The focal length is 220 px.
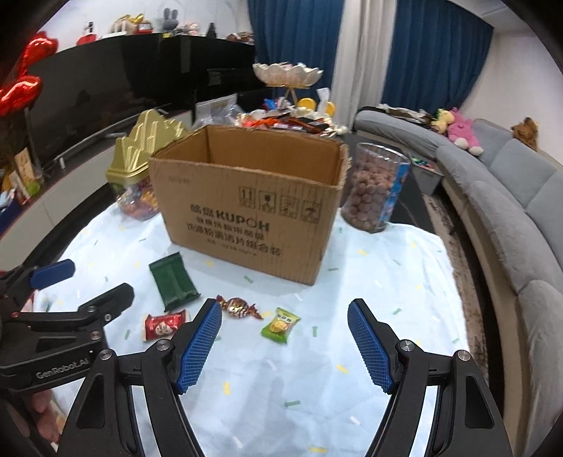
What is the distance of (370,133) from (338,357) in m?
1.841

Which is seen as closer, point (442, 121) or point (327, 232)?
point (327, 232)

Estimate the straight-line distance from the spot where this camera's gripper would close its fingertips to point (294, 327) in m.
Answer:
0.128

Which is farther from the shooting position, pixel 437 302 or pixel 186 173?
pixel 437 302

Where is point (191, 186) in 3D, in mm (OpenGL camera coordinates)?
(-105, 62, -223)

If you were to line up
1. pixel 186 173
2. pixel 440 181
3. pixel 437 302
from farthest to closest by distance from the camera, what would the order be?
1. pixel 440 181
2. pixel 437 302
3. pixel 186 173

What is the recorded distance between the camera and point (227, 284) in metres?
0.277

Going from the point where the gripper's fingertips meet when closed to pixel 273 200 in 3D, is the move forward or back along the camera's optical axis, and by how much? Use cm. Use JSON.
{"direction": "forward", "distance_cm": 7.6}

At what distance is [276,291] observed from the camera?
10.86 inches

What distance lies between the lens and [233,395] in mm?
175

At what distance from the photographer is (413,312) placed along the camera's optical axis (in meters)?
0.256

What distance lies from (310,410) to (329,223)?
0.629 feet

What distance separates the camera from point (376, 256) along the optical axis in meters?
0.330

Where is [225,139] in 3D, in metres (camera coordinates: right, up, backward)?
(-0.099, 0.171, -0.325)

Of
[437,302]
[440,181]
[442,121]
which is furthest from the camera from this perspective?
[442,121]

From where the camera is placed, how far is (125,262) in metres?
0.281

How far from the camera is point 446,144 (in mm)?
1320

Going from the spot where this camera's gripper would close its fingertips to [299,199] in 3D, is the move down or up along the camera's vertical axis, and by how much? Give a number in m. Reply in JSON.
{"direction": "up", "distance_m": 0.075}

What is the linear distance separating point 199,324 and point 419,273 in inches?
13.44

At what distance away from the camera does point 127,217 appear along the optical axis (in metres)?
0.358

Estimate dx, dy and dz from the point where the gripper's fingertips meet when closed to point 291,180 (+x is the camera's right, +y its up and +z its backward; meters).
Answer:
(0.005, 0.090, -0.055)

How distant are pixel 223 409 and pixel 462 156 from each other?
190.4cm

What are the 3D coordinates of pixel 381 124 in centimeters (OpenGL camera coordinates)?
(79.9, 96.7, -147.7)

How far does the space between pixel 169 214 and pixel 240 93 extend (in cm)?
195.6

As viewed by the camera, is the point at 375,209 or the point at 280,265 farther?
the point at 375,209

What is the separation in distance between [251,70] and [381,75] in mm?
1444

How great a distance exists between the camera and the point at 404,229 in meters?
0.383
